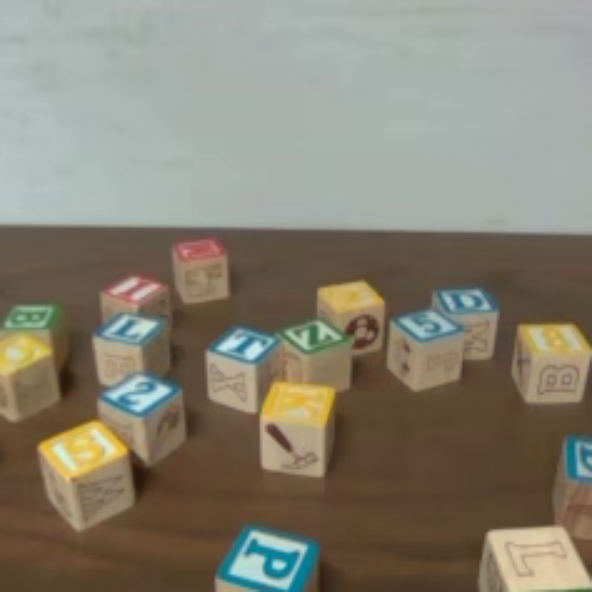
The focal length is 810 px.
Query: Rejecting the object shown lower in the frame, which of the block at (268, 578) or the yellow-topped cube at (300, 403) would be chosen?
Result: the yellow-topped cube
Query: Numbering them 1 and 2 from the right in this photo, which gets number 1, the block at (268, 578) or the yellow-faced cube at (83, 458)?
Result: the block
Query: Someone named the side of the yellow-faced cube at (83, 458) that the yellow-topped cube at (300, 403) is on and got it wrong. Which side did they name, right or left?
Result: left
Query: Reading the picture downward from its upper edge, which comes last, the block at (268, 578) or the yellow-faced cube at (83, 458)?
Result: the block
